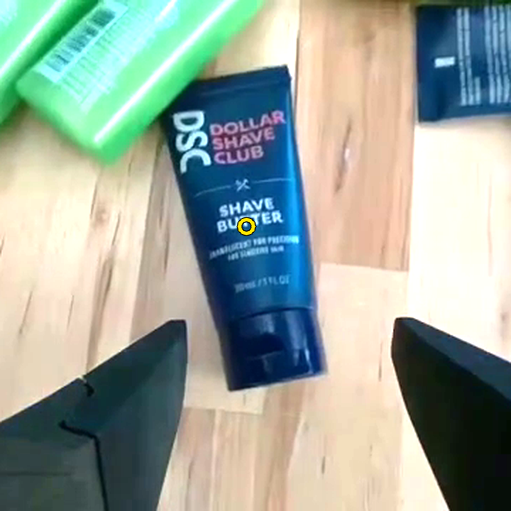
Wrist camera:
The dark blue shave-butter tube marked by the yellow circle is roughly 3.3 cm across.
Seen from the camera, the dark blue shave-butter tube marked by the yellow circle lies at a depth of 13.0 cm.
